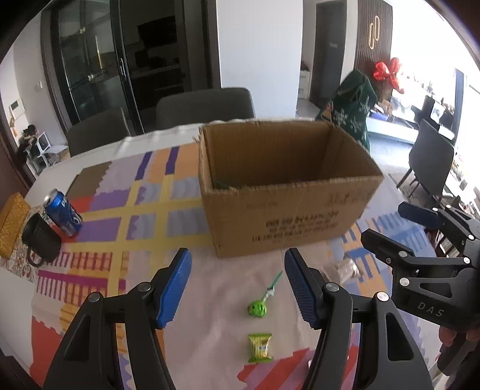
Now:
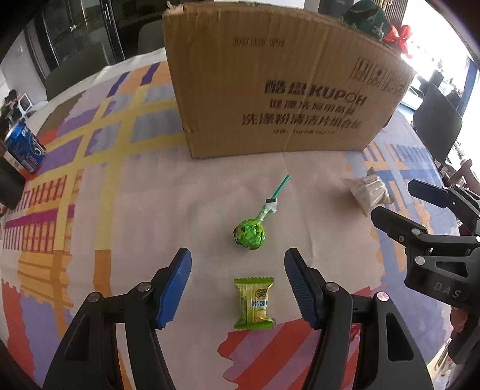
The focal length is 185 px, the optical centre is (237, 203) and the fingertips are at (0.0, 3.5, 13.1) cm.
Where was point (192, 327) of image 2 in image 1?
[221, 364]
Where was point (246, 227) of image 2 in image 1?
[255, 305]
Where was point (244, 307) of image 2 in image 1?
[253, 350]
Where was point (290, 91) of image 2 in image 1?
[282, 223]
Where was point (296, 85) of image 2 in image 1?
[286, 219]
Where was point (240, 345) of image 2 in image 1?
[251, 373]
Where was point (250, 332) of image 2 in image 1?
[258, 365]
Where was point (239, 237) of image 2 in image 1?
[251, 311]
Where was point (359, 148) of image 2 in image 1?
[340, 234]
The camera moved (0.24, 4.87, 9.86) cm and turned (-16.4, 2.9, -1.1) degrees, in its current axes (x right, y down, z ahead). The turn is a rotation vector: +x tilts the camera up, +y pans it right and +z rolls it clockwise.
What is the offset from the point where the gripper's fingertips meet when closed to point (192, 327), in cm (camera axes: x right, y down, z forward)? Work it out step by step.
In image 1: (221, 364)
Lens distortion: too large to triangulate
Estimated depth ≈ 12.4 cm
Right of the camera ≈ -3.8 cm
Down from the camera ≈ 10.2 cm
From the fingertips = (right, down, depth) - fingertips = (-3.8, 10.2, 12.4) - (0.0, 3.5, 13.1) = (-3.8, 6.7, -0.7) cm
If I closed now, would that point be between the fingertips? no
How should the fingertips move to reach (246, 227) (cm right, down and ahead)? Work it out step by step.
In image 1: (255, 305)
Lens distortion: too large to triangulate
Estimated depth ≈ 13.8 cm
Right of the camera = (x - centre x) * depth / focal length = (246 - 237) * 13.8 / 185 = 0.7 cm
Down from the camera = (y - centre y) * depth / focal length = (227 - 203) * 13.8 / 185 = 1.8 cm
From the fingertips = (right, down, depth) - fingertips = (0.7, 1.8, 13.8) - (0.0, 3.5, 13.1) = (0.7, -1.7, 0.7) cm
If I closed now, would that point be between the fingertips? maybe
